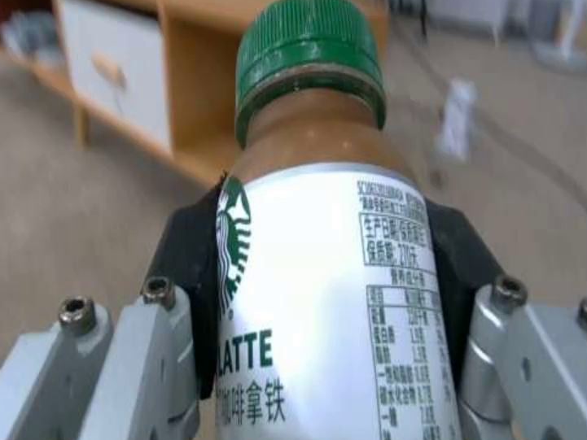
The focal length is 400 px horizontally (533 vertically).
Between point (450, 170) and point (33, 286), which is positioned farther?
point (450, 170)

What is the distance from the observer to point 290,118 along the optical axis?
102 mm

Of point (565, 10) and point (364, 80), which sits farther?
point (565, 10)

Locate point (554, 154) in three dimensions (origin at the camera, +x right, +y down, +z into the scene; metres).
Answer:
(0.887, -0.167, 1.386)

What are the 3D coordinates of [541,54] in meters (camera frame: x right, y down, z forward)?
(1.463, -0.737, 2.401)

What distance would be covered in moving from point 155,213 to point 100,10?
360 millimetres

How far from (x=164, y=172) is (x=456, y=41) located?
7.852ft

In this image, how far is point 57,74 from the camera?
1.083 meters

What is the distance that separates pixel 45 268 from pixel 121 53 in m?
0.370

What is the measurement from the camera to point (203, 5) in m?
0.635

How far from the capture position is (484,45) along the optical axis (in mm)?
2669

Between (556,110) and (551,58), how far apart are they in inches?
31.44

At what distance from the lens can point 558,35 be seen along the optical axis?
2.768 metres

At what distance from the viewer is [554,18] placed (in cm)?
280.5

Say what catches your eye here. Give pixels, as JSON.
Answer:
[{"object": "coffee bottle", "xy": [326, 299]}]

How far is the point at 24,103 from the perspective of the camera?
4.415ft

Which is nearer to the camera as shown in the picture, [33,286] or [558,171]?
[33,286]

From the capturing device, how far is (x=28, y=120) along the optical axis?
124.7cm
